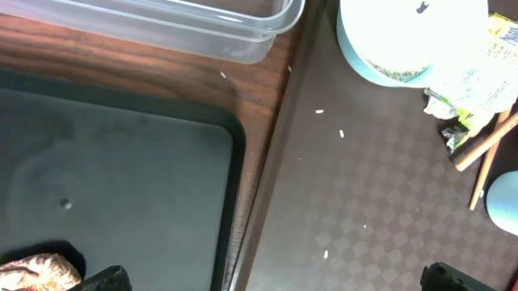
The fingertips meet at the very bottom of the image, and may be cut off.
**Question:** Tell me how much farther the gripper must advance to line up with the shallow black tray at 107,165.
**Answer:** Roughly 15.6 cm.

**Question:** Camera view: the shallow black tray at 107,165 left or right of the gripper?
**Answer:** Left.

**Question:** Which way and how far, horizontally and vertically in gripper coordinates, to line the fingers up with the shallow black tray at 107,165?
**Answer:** Left by 13.8 cm and down by 3.4 cm.

